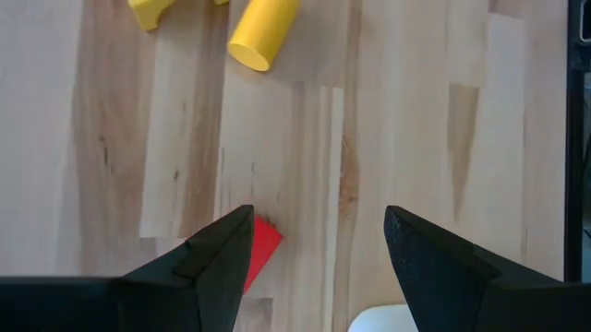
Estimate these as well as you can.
Q: Which way, right or left in the image, would the yellow cylinder at (259, 35) be shoved if the yellow block at (149, 13) were pushed straight into it?
A: right
Q: From the camera's view, is it untrue that the yellow block at (149, 13) is not to the left of the yellow cylinder at (259, 35)?
A: yes
